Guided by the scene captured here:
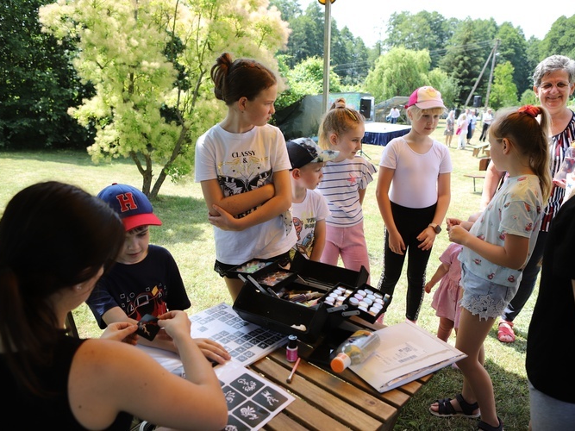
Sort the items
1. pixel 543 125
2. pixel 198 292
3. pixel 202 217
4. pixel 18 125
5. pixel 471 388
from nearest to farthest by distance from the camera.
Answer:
pixel 543 125, pixel 471 388, pixel 198 292, pixel 202 217, pixel 18 125

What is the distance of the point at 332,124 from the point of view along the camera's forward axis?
2.50 meters

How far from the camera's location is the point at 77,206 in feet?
2.65

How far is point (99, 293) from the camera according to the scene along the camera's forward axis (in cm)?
154

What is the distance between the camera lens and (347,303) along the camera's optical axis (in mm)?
1486

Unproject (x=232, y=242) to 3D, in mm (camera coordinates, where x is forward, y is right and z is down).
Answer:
(1973, -288, 142)

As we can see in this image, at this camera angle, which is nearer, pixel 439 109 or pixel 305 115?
pixel 439 109

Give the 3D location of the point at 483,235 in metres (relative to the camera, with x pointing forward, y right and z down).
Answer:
(1.74, 0.92, 0.09)

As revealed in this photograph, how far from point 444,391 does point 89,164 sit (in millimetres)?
10568

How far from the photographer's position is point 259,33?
6.00m

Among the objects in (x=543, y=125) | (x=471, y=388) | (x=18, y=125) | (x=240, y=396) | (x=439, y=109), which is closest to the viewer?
(x=240, y=396)

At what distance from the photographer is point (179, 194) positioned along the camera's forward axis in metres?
7.96

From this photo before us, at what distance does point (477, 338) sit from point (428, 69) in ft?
123

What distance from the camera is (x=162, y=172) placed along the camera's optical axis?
7.04m

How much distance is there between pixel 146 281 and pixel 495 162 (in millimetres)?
1692

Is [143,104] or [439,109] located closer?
[439,109]

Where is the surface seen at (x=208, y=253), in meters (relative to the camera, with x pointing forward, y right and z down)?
(4.84, -1.01, 0.49)

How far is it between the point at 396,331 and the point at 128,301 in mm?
1136

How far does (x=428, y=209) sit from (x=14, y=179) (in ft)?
27.9

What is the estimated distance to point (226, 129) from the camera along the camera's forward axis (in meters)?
1.92

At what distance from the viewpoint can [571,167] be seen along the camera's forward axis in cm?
234

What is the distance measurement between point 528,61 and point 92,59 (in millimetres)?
51607

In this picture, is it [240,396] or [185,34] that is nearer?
[240,396]
